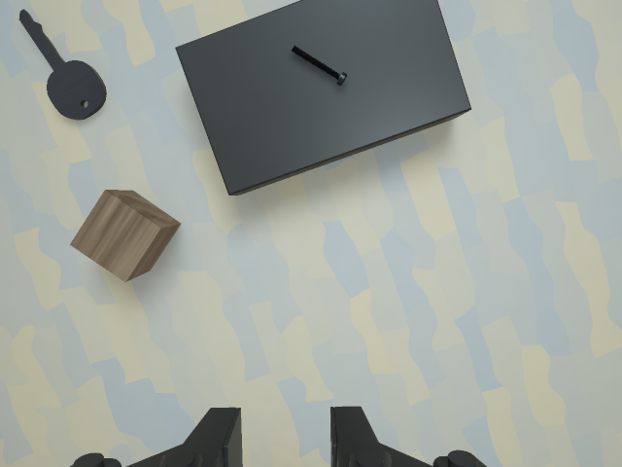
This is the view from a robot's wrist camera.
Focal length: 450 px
In the gripper's forward direction, the gap from the tips to the box at 305,105 measures 11 centimeters.
Relative to my fingers, the surface at 274,82 is on my left.
Measured against the claw, the cube at 124,233 lies left.
Aiming the tool tip at the box at 305,105 without moving forward requires 0 centimeters right and 9 centimeters up.
Distance from the claw tips to the bolt is estimated at 16 centimeters.
In the pointing direction, the distance still to close between the jaws and the key is 14 centimeters.
The forward distance from the fingertips along the gripper's pointing direction to the cube at 124,233 is 11 centimeters.
The hand-frame displacement from the fingertips to the surface at 233,31 is 3 centimeters left, 13 centimeters up and 11 centimeters forward.
